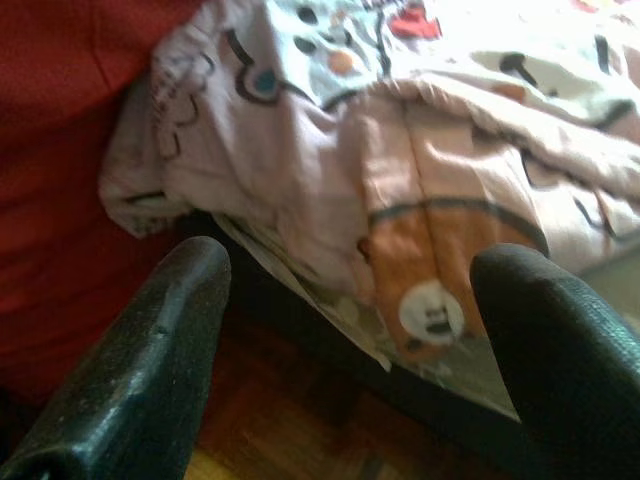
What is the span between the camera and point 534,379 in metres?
0.075

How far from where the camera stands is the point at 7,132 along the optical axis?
35.4 cm

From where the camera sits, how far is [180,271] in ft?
0.259

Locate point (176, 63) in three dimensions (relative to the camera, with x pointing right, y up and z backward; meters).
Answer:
(-0.155, 0.188, -0.432)

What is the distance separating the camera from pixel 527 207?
281 mm

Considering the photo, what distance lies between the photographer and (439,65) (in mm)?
361

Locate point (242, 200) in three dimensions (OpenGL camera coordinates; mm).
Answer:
(-78, 38, -404)

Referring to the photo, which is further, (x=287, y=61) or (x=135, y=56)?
(x=135, y=56)

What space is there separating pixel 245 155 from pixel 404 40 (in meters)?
0.228

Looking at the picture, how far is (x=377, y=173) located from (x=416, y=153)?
34 millimetres

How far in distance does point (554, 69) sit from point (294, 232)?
10.40 inches

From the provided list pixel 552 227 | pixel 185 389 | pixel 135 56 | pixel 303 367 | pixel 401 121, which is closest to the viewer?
pixel 185 389

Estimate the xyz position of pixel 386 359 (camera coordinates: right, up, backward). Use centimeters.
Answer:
(7.5, -13.8, -46.0)

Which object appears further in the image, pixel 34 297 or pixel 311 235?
pixel 34 297

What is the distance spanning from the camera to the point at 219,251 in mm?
95

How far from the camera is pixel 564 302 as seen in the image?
69 millimetres

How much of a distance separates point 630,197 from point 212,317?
33.1 centimetres

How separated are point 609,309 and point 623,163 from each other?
0.297 meters

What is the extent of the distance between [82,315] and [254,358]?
0.959ft

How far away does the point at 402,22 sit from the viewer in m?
0.460

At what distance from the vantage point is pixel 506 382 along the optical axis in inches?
3.35

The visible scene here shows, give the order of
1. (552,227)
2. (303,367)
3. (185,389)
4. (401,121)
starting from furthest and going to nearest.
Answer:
(303,367) > (401,121) > (552,227) > (185,389)

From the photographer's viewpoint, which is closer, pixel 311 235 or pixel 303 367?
pixel 311 235
